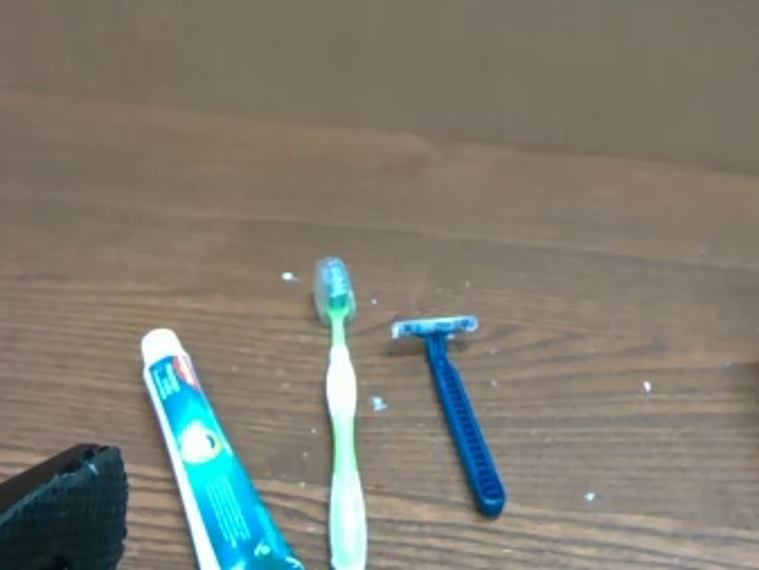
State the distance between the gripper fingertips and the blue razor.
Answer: 0.278 metres
